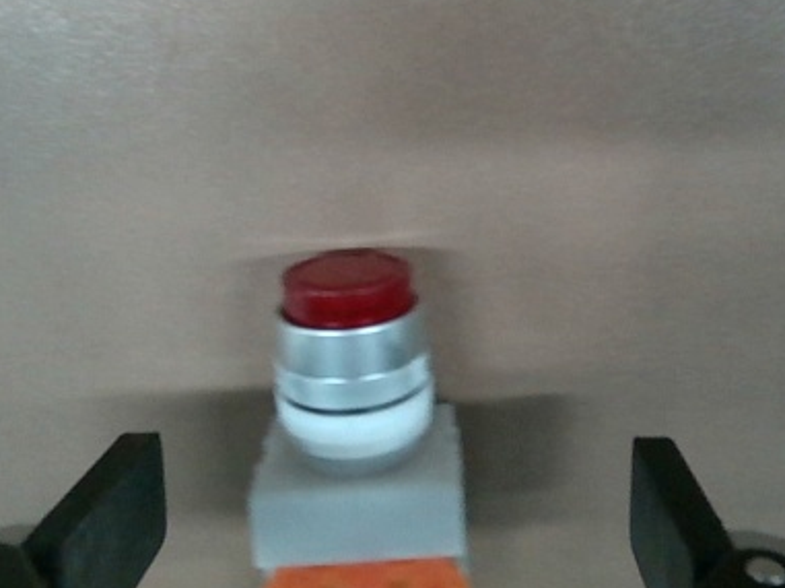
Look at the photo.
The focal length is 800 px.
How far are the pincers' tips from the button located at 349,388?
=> Roughly 3.9 centimeters
